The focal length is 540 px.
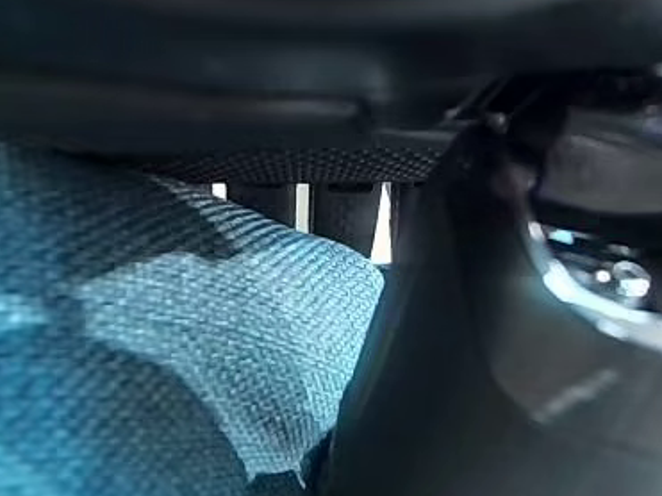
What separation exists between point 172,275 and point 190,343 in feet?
0.034

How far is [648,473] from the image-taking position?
0.227 ft

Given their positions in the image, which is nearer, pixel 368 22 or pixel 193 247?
pixel 368 22

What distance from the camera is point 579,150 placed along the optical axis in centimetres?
6.6

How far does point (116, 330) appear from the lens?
0.077 metres

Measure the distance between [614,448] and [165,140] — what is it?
0.068m

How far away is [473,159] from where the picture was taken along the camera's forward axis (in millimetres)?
70

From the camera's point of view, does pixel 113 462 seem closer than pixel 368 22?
No

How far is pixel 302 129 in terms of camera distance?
0.069 meters

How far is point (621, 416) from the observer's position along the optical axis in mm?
65

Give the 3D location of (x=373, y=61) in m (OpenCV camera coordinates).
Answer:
(0.005, -0.020, 0.059)

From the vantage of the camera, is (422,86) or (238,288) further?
(238,288)

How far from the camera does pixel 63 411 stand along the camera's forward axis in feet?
0.245

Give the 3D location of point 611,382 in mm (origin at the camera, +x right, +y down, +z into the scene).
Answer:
(32, 15, 63)

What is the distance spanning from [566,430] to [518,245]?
0.024 meters

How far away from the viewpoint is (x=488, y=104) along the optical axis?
0.223ft

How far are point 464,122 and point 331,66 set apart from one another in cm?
2.2

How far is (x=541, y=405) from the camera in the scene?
67 millimetres

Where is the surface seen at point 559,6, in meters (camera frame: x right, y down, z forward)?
(0.022, -0.024, 0.053)

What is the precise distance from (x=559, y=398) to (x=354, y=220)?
0.055m
